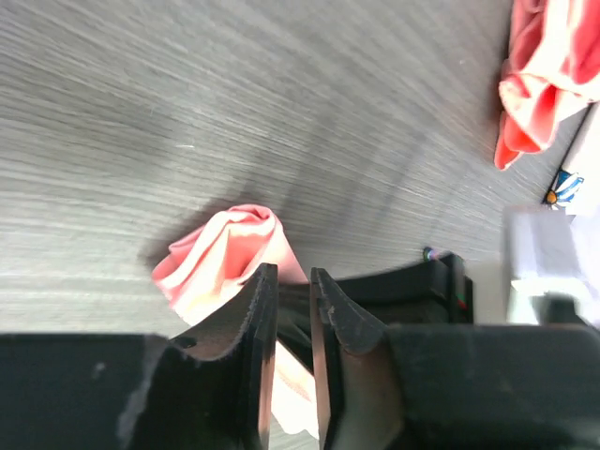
1. Distance to the point at (512, 147) exceeds distance to the point at (202, 198) by how much? [m]
Approximately 0.125 m.
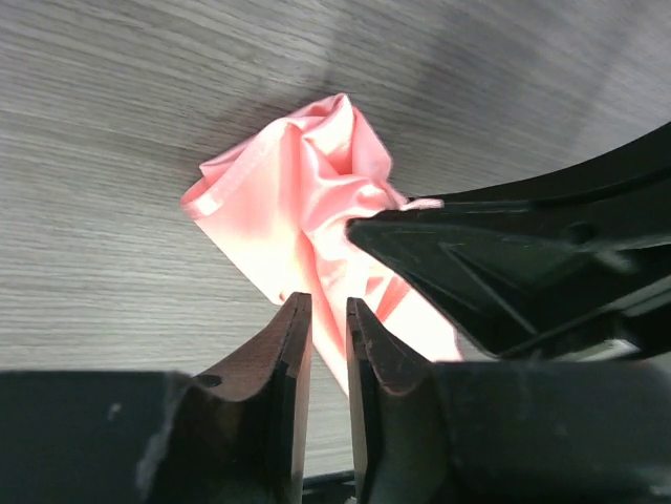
2. Distance to the point at (38, 350) exceeds distance to the point at (576, 176) by how much? [m]
Approximately 0.045 m.
